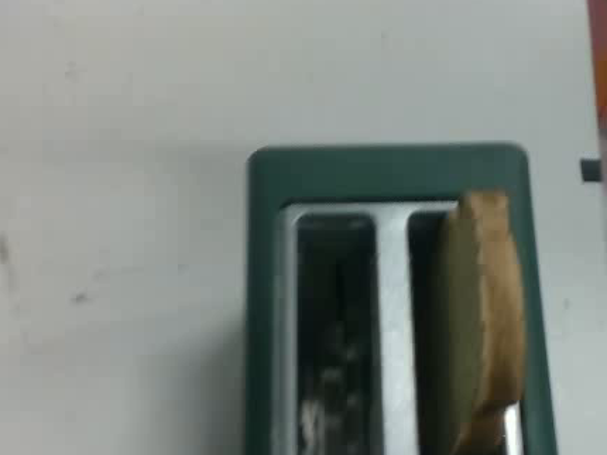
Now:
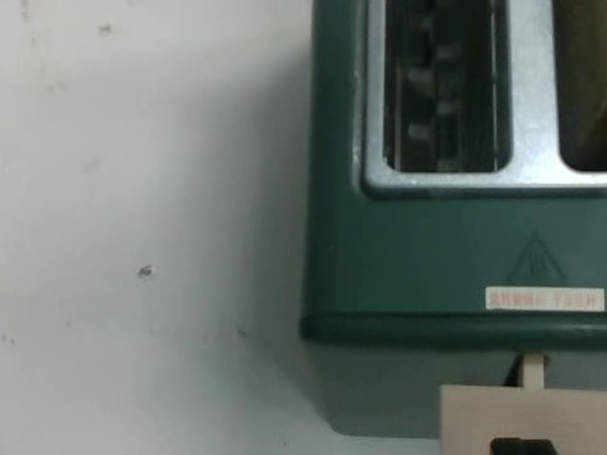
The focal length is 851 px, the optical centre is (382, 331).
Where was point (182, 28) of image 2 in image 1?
[143, 297]
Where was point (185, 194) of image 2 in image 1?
[144, 441]
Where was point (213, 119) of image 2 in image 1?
[169, 375]
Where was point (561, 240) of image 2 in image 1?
out of view
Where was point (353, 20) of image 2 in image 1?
[272, 396]
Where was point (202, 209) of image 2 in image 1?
[159, 454]
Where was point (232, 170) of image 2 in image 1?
[184, 419]
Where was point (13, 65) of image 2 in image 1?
out of view
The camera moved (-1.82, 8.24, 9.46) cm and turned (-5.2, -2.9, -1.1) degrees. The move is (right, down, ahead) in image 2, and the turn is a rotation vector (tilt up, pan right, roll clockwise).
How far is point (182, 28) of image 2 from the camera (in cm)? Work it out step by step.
In image 1: (143, 297)
Lens distortion: small
With the camera's turn undone = (143, 297) rotated by (5.2, 2.9, 1.1) degrees = (189, 216)
Shift in y = 216 - 28 = 188 px
Pixels from centre = 216 - 331 = -115 px
Depth = (focal length * move down - pixels from centre * move ahead) / shift = (851 * 8.24 - (-115) * 9.46) / 188 = (7012.24 - (-1087.9)) / 188 = 8100.14 / 188 = 43.1 cm
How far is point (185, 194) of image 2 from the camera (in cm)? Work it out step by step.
In image 1: (144, 441)
Lens distortion: small
With the camera's turn undone = (144, 441) rotated by (5.2, 2.9, 1.1) degrees = (190, 358)
Shift in y = 358 - 194 = 164 px
Pixels from centre = 358 - 331 = 27 px
Depth = (focal length * move down - pixels from centre * move ahead) / shift = (851 * 8.24 - 27 * 9.46) / 164 = (7012.24 - 255.42) / 164 = 6756.82 / 164 = 41.2 cm
